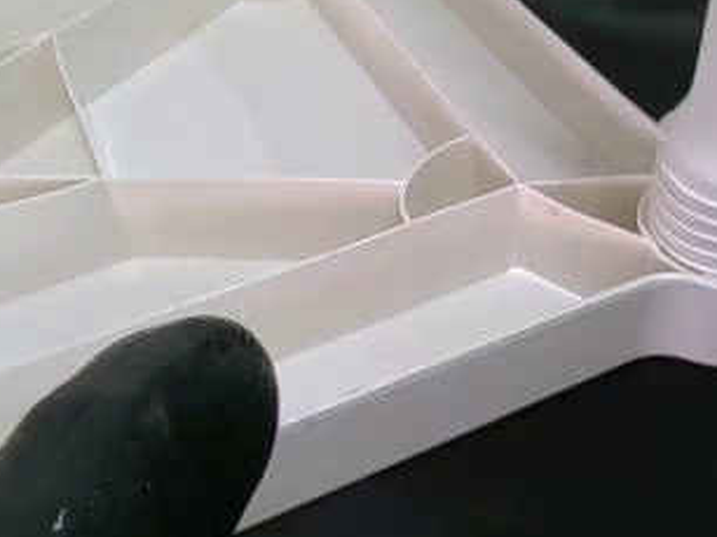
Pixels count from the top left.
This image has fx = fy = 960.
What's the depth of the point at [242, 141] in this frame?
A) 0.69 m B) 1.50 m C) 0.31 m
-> C) 0.31 m
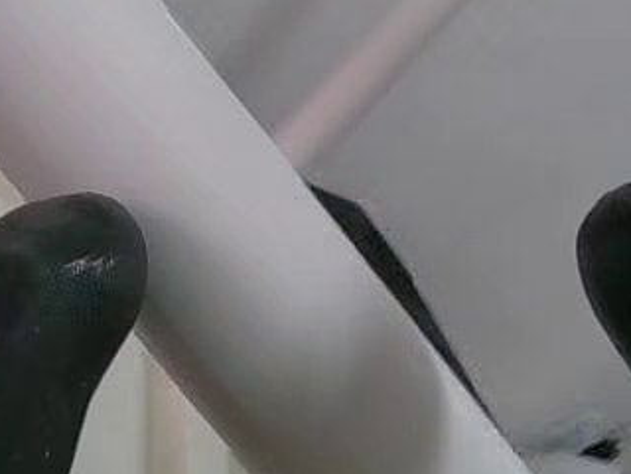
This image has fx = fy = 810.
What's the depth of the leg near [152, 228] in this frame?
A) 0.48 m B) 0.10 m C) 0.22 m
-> B) 0.10 m
